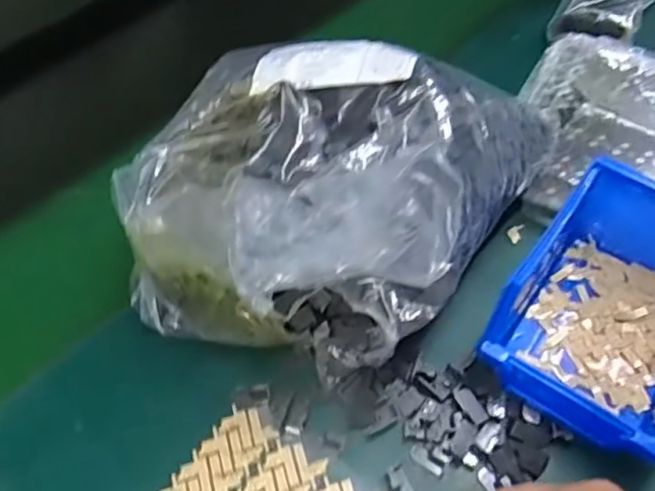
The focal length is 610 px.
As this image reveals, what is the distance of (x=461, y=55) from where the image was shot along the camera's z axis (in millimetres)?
551

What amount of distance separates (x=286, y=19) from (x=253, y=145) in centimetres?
72.6

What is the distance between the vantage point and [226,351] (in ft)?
1.229

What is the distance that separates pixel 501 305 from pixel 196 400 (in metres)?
0.186

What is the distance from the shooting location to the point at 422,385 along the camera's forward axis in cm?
35.8

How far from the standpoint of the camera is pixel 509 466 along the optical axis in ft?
1.095

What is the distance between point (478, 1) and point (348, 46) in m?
0.265

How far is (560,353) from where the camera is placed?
1.224 feet

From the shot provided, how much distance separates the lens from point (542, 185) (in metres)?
0.438

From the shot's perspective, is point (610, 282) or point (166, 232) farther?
point (610, 282)

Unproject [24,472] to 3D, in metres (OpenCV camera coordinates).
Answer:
(-0.172, 0.129, 0.343)

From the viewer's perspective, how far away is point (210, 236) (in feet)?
1.031

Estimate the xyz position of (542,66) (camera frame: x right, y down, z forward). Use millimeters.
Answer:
(183, -152, 525)

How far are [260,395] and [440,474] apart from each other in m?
0.111

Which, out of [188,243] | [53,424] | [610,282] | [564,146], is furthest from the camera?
[564,146]

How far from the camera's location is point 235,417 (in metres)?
0.355

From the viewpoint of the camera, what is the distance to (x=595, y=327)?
0.382 metres

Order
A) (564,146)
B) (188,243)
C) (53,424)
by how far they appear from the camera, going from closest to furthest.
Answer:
(188,243) < (53,424) < (564,146)

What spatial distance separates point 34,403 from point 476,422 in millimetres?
262

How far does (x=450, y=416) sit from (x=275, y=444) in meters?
0.101

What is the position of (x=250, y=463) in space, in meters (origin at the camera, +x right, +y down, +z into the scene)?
(-0.043, 0.122, 0.341)

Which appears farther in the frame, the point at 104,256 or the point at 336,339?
the point at 104,256

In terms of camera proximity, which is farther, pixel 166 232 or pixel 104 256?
pixel 104 256
